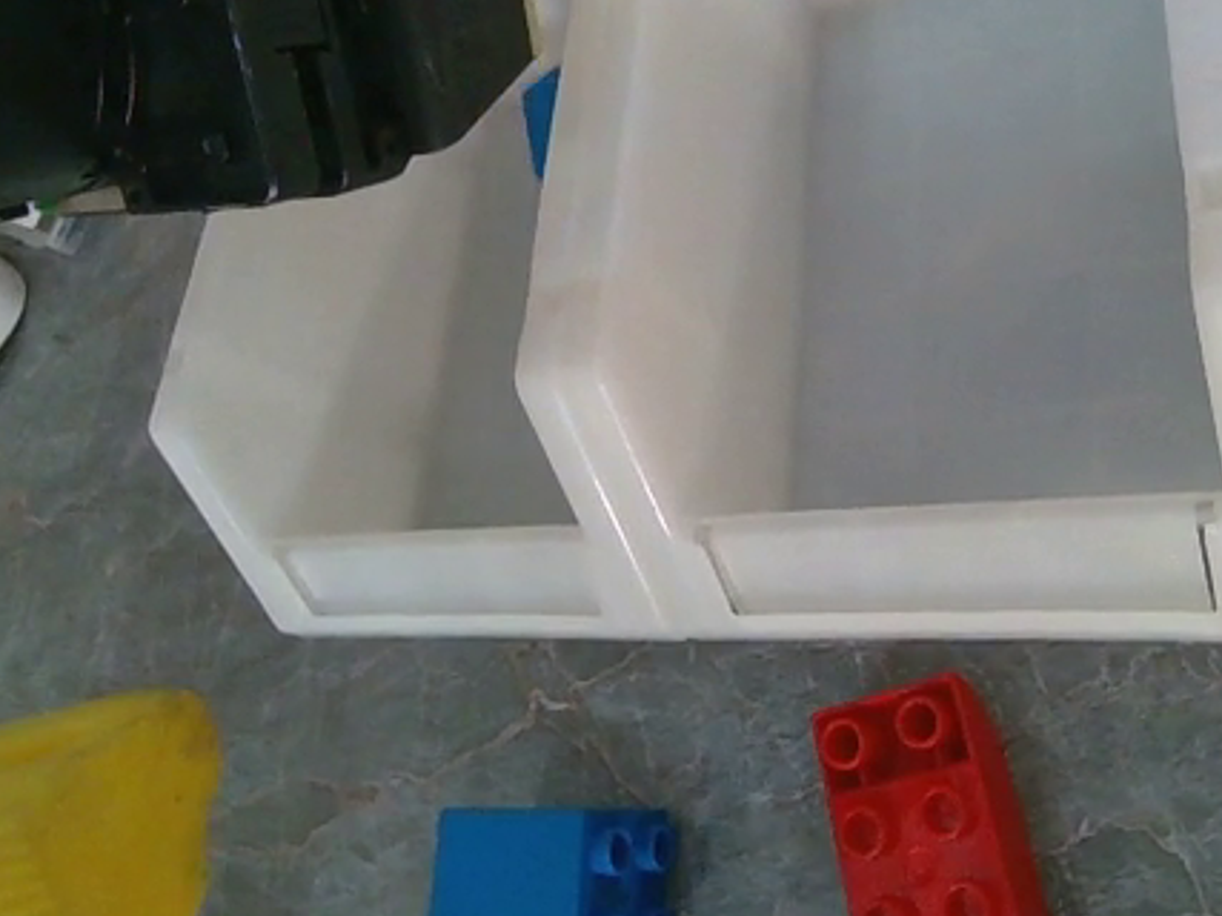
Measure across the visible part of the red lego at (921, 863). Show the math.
Real span ≈ 3.5 cm
Edge pixels: (843, 879), (1028, 842)
Apparent span = √((1028 − 843)² + (879 − 842)²) = 189 px
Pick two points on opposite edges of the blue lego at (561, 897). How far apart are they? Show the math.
Real span ≈ 5.0 cm
Edge pixels: (430, 897), (668, 897)
Apparent span = 668 − 430 = 238 px
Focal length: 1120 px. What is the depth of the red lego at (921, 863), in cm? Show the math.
Depth = focal length × real span / apparent span = 1120 × 3.5 / 189 = 20.7 cm
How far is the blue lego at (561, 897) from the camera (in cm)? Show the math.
Depth = focal length × real span / apparent span = 1120 × 5.0 / 238 = 23.5 cm
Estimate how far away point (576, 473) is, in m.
0.215
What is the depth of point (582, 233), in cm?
21.4
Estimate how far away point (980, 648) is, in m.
0.231
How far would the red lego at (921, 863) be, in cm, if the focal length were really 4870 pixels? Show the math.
Depth = focal length × real span / apparent span = 4870 × 3.5 / 189 = 90.2 cm
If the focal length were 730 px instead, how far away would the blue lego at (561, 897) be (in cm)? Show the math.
Depth = focal length × real span / apparent span = 730 × 5.0 / 238 = 15.3 cm
